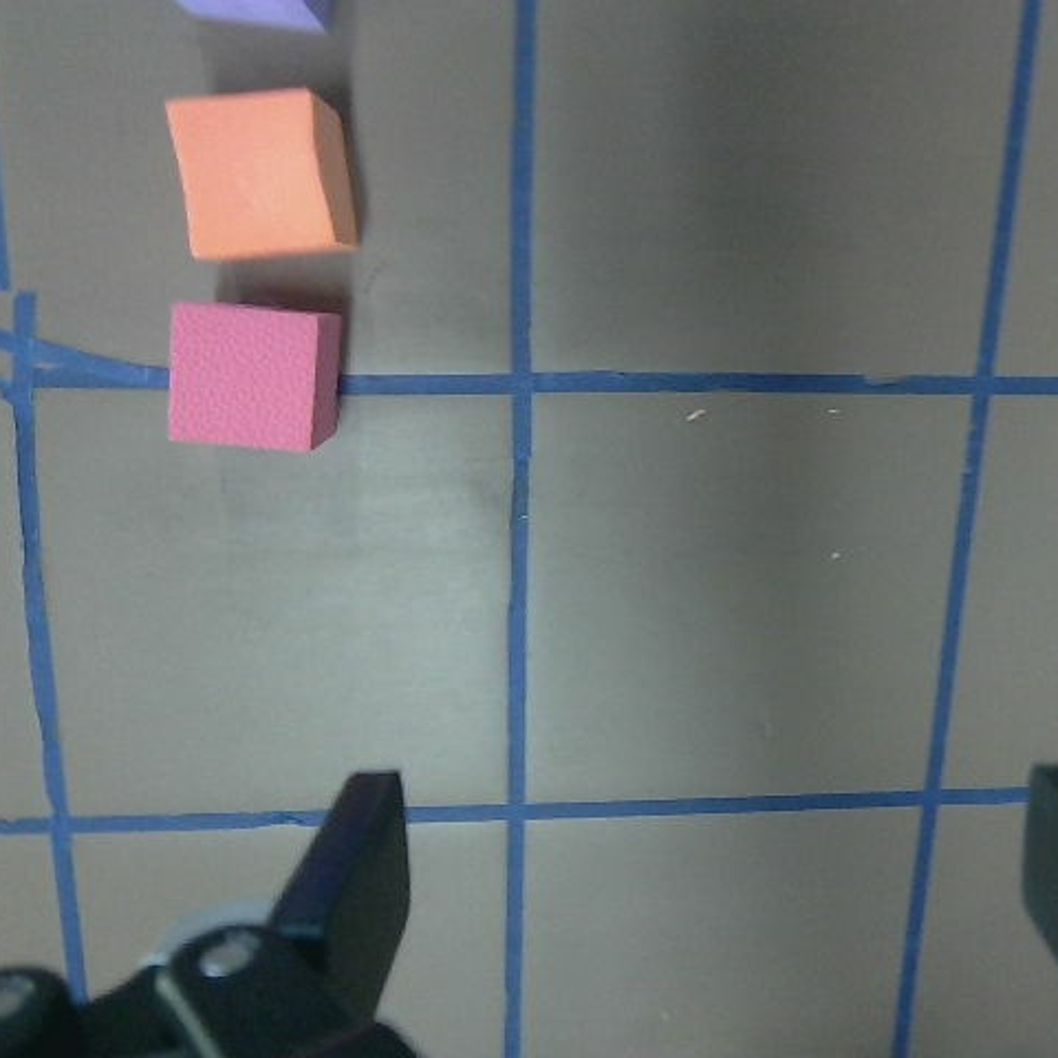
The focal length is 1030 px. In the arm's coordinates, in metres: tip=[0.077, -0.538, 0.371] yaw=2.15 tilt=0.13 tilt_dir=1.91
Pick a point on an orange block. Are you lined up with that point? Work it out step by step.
Orange block: at (263, 166)
Spot straight below the gripper: (589, 430)
Offset right in the image ≈ -0.133 m
Offset up in the image ≈ 0.123 m
Image right, in the arm's axes = (cos(yaw), sin(yaw)) = (cos(2.15), sin(2.15)) = (-0.547, 0.837)
Image up, in the arm's axes = (-sin(yaw), cos(yaw)) = (-0.837, -0.547)
Move = offset right × image right + offset up × image up = -0.133 × (-0.547, 0.837) + 0.123 × (-0.837, -0.547) = (-0.030, -0.179) m
Goal = tip + move = (0.077, -0.538) + (-0.030, -0.179) = (0.047, -0.717) m
Distance to move = √((-0.030)² + (-0.179)²) = 0.181 m
Lined up (within 0.02 m)? 0.181 ≥ 0.02, so no
